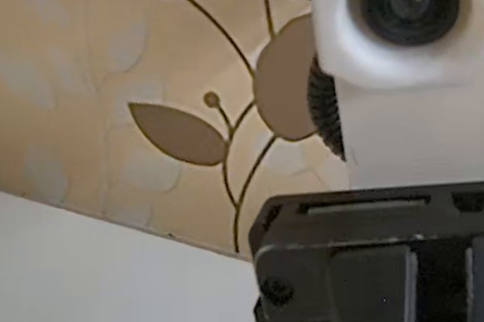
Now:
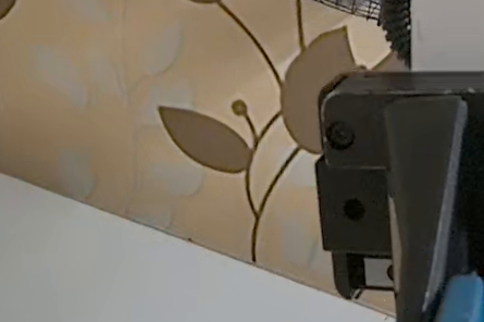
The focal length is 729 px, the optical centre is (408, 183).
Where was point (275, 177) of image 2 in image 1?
[253, 167]
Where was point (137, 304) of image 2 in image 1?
[122, 308]
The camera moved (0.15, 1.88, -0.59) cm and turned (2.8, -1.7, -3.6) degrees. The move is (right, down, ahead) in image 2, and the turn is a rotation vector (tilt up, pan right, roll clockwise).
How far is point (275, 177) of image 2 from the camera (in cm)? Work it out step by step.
In image 1: (253, 167)
Lens distortion: small
Corrected for the turn = (253, 167) rotated by (-2.8, 1.7, 3.6) degrees = (276, 194)
Shift in y = 194 - 177 = 17 px
Pixels from centre = 194 - 183 = 11 px
Depth = (focal length * move down - pixels from centre * move ahead) / shift = (729 * 1.88 - 11 * (-0.59)) / 17 = (1370.52 - (-6.49)) / 17 = 1377.01 / 17 = 81.0 cm
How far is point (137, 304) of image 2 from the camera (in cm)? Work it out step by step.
In image 1: (122, 308)
Lens distortion: small, but non-square pixels can throw off triangulation
Depth by eye ≈ 67.8 cm
